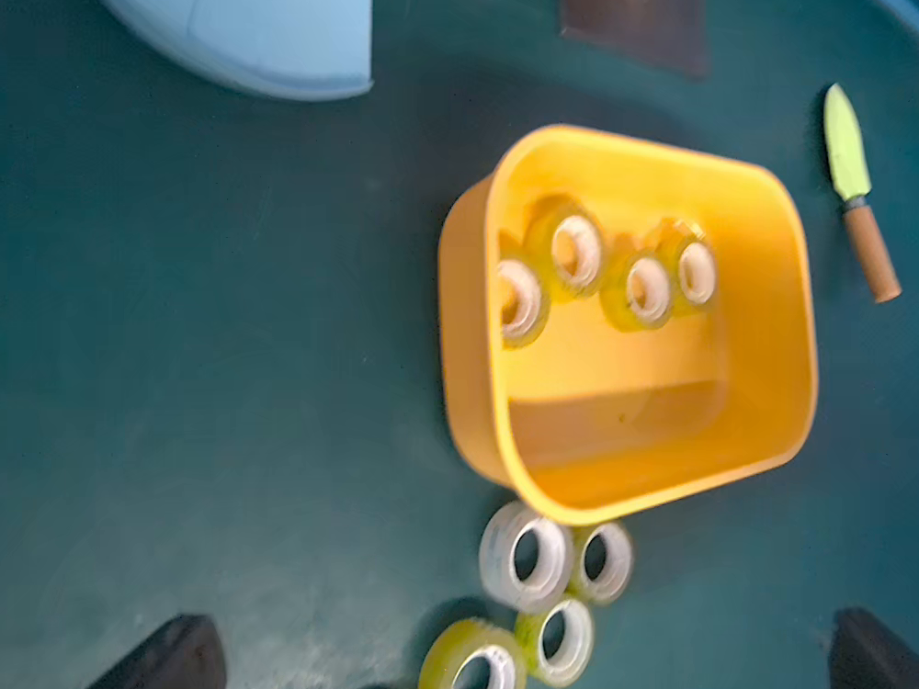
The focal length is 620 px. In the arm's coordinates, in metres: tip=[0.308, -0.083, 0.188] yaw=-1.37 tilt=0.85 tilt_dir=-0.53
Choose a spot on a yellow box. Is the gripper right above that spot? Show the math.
Yellow box: pixel (613, 422)
Going straight down, the gripper lands at: (243, 456)
Gap right in the image: about 0.196 m
Gap up in the image: about -0.001 m
Image right, in the arm's axes = (cos(yaw), sin(yaw)) = (cos(-1.37), sin(-1.37)) = (0.199, -0.980)
Image up, in the arm's axes = (-sin(yaw), cos(yaw)) = (0.980, 0.199)
Move = gap right * image right + gap up * image up = 0.196 * (0.199, -0.980) + (-0.001) * (0.980, 0.199) = (0.038, -0.192) m
Target = tip + move = (0.308, -0.083) + (0.038, -0.192) = (0.346, -0.275) m
Length of the move = sqrt(0.038^2 + (-0.192)^2) = 0.196 m
Lined up (within 0.02 m)? 0.196 >= 0.02, so no
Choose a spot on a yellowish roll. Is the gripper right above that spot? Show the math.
Yellowish roll: pixel (564, 238)
Going straight down, the gripper lands at: (243, 456)
Gap right in the image: about 0.148 m
Gap up in the image: about 0.090 m
Image right, in the arm's axes = (cos(yaw), sin(yaw)) = (cos(-1.37), sin(-1.37)) = (0.199, -0.980)
Image up, in the arm's axes = (-sin(yaw), cos(yaw)) = (0.980, 0.199)
Move = gap right * image right + gap up * image up = 0.148 * (0.199, -0.980) + 0.090 * (0.980, 0.199) = (0.118, -0.127) m
Target = tip + move = (0.308, -0.083) + (0.118, -0.127) = (0.426, -0.210) m
Length of the move = sqrt(0.118^2 + (-0.127)^2) = 0.173 m
Lined up (within 0.02 m)? 0.173 >= 0.02, so no
